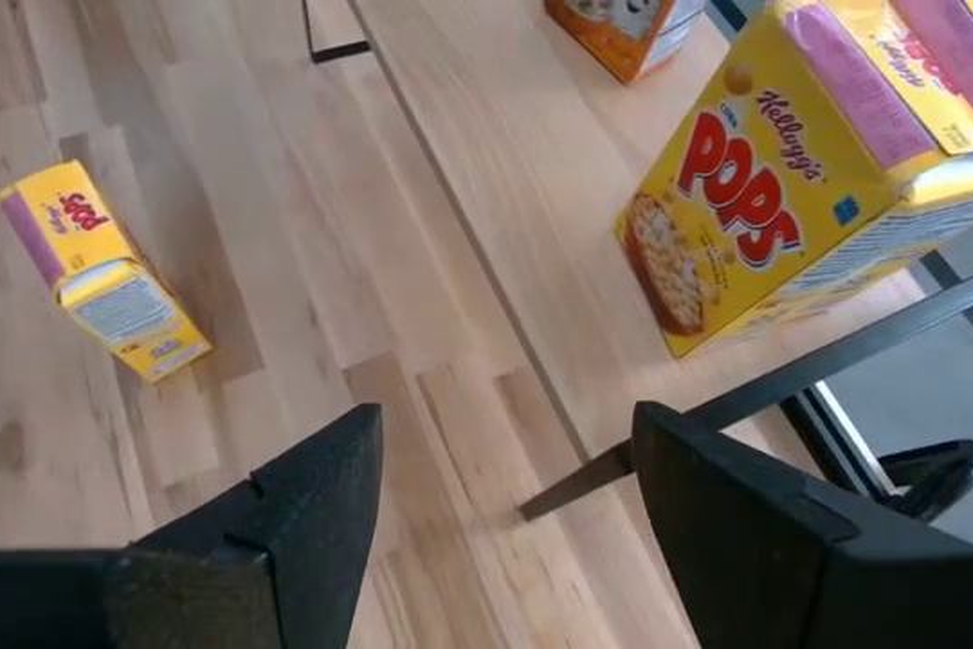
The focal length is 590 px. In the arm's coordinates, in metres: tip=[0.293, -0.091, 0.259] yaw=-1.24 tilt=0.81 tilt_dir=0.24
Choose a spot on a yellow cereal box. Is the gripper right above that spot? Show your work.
Yellow cereal box: at (110, 294)
Where the gripper would land: (434, 547)
Gap right in the picture ≈ -0.162 m
Gap up in the picture ≈ 0.100 m
Picture right, in the arm's axes = (cos(yaw), sin(yaw)) = (cos(-1.24), sin(-1.24)) = (0.325, -0.946)
Picture up, in the arm's axes = (-sin(yaw), cos(yaw)) = (0.946, 0.325)
Move = gap right × picture right + gap up × picture up = -0.162 × (0.325, -0.946) + 0.100 × (0.946, 0.325) = (0.042, 0.186) m
Target = tip + move = (0.293, -0.091) + (0.042, 0.186) = (0.335, 0.095) m
Distance to move = √(0.042² + 0.186²) = 0.191 m
Lined up (within 0.02 m)? 0.191 ≥ 0.02, so no
